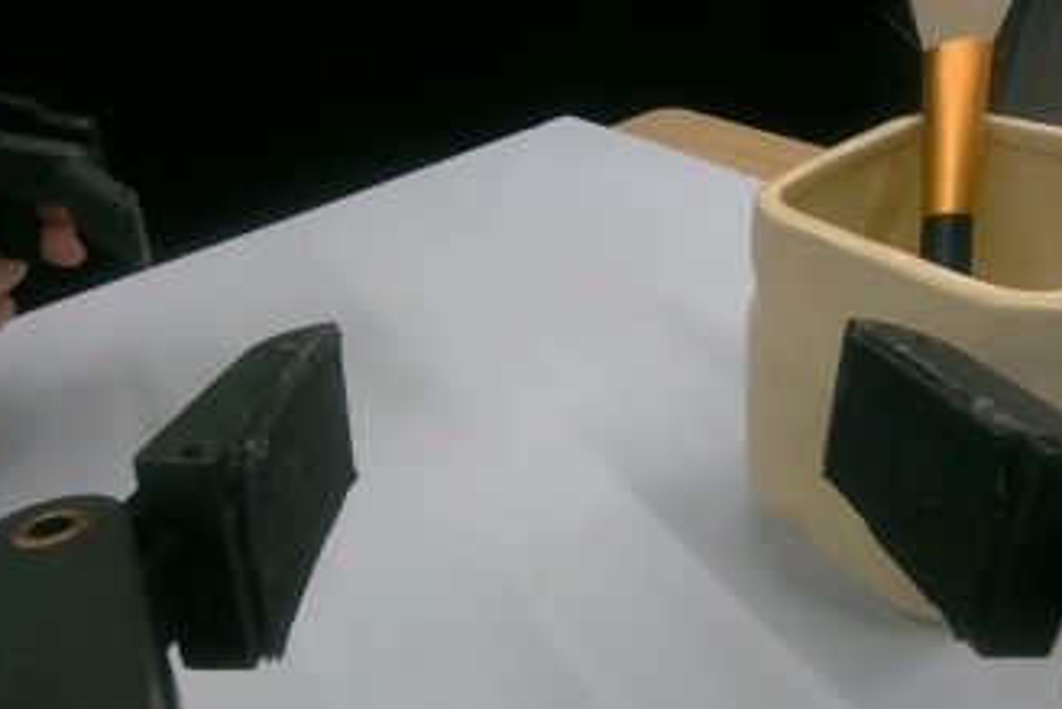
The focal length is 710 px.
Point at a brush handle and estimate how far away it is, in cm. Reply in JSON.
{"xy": [953, 147], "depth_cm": 18.9}
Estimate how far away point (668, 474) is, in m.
0.259
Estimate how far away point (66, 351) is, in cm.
40.8
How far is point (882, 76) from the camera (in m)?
1.185
